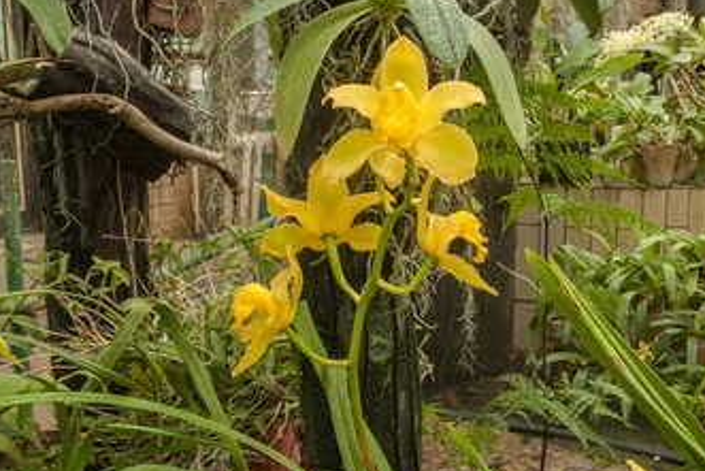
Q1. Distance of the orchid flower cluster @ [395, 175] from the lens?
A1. approx. 1.45m

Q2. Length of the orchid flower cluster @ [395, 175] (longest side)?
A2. approx. 0.38m

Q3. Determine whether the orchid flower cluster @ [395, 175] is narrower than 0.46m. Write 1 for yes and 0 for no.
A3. 1

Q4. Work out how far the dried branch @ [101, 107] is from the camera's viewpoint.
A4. approx. 2.36m

